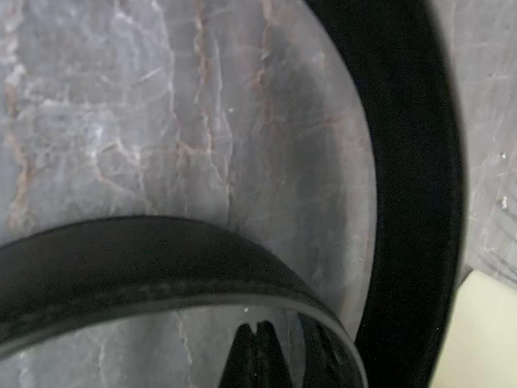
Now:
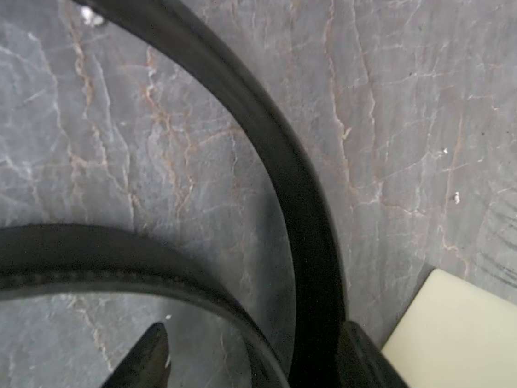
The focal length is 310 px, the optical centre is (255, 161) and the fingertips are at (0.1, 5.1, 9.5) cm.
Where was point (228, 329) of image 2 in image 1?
[295, 323]
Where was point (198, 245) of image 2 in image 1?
[281, 241]
